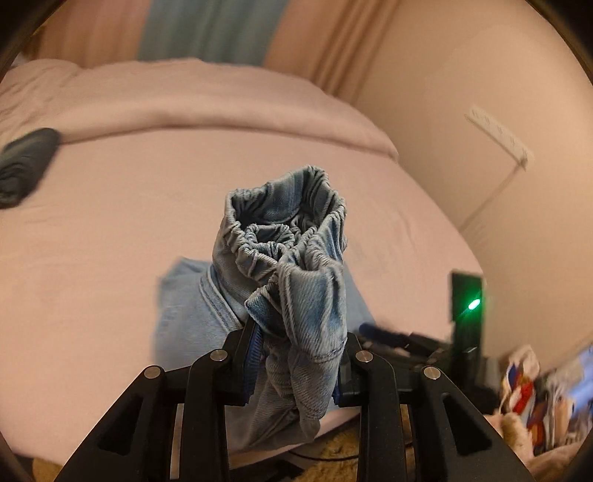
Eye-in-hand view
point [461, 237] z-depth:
0.646 metres
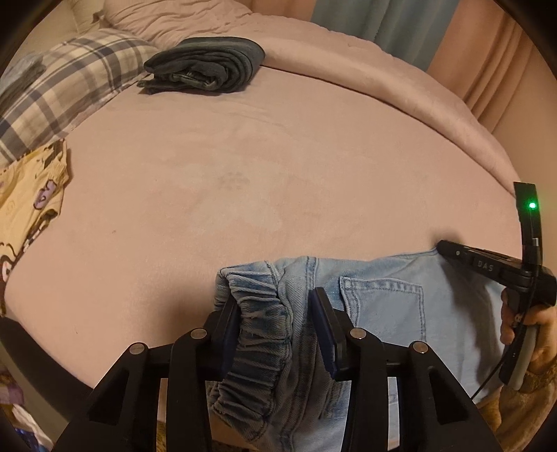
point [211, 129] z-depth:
0.230 metres
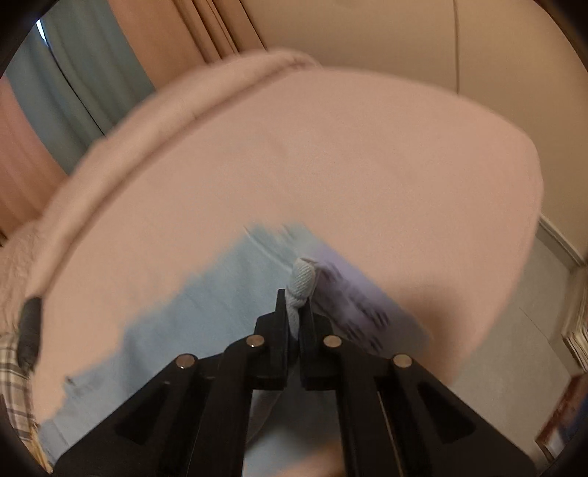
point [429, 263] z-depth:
0.132 metres
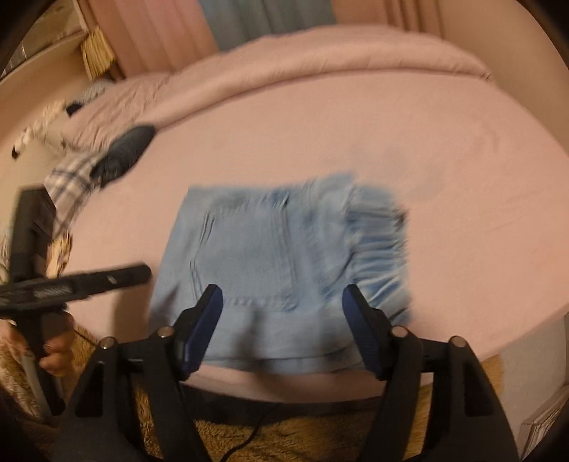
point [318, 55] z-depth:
0.415 metres
